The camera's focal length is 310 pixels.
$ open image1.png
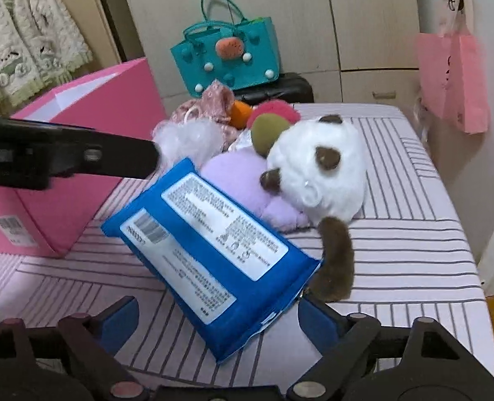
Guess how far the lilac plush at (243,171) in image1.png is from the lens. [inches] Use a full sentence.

The lilac plush at (243,171) in image1.png appears at a camera distance of 9.2 inches.

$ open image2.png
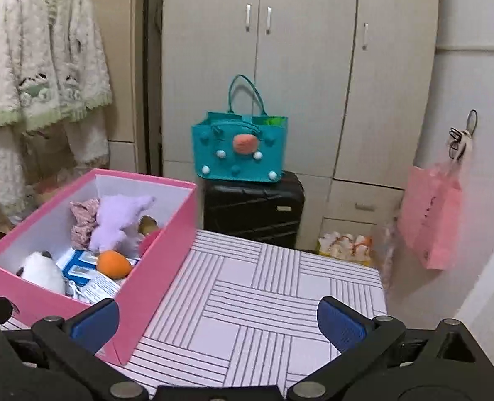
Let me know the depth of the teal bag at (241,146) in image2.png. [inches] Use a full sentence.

The teal bag at (241,146) in image2.png appears at a camera distance of 38.1 inches.

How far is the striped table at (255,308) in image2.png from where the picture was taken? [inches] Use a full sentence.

The striped table at (255,308) in image2.png is at a depth of 16.3 inches.

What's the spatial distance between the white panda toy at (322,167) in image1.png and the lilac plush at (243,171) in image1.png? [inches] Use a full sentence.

The distance separating the white panda toy at (322,167) in image1.png and the lilac plush at (243,171) in image1.png is roughly 2.6 inches.

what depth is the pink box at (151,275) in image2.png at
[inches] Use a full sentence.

Along the camera's viewing axis, the pink box at (151,275) in image2.png is 13.7 inches out.

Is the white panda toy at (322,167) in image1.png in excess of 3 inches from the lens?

yes

